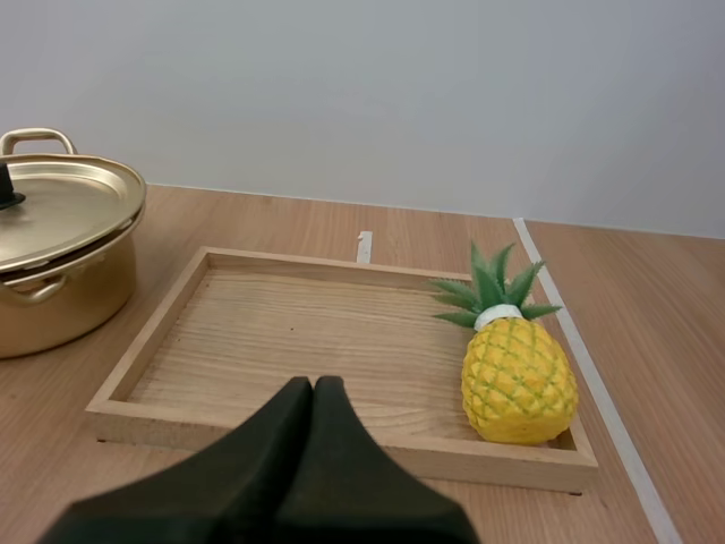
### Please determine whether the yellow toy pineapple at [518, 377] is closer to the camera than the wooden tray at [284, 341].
yep

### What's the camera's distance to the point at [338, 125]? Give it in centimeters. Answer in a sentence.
The range from the camera to the point at [338, 125] is 43.7 centimeters.

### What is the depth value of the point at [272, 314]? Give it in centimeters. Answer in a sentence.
In this image, the depth of the point at [272, 314] is roughly 31.5 centimeters.

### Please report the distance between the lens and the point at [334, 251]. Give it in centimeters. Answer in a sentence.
In camera coordinates, the point at [334, 251] has a depth of 40.5 centimeters.

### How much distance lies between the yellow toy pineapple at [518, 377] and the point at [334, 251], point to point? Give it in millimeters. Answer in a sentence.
The yellow toy pineapple at [518, 377] and the point at [334, 251] sit about 231 millimeters from each other.

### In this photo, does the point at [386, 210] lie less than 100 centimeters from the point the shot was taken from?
yep

